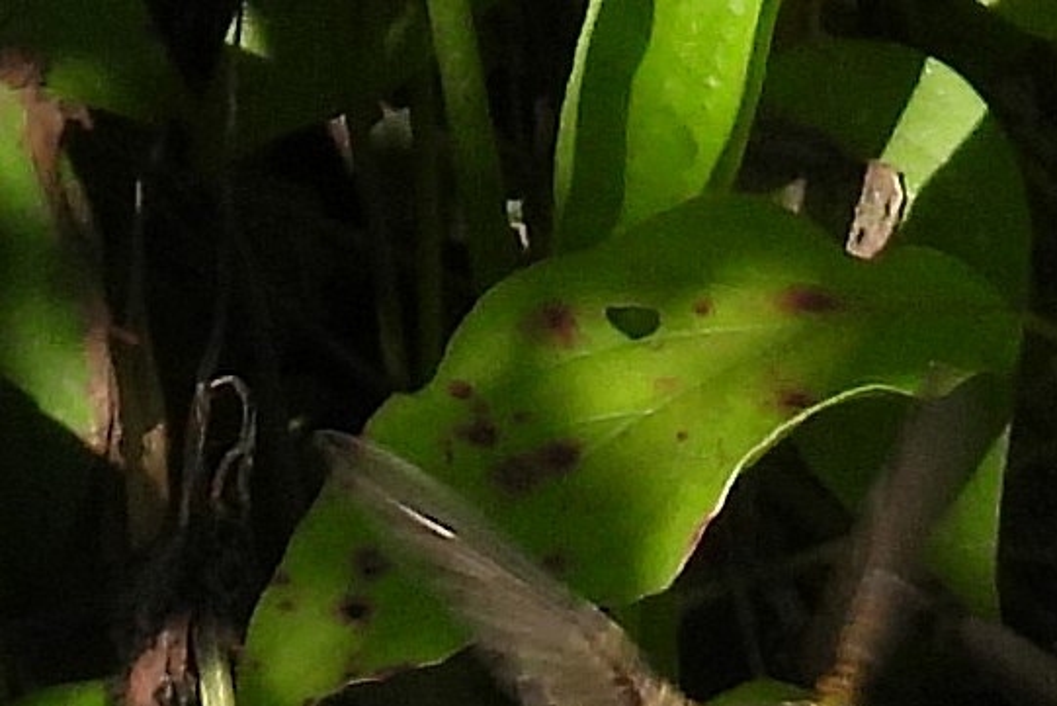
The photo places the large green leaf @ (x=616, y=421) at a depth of 379 mm.
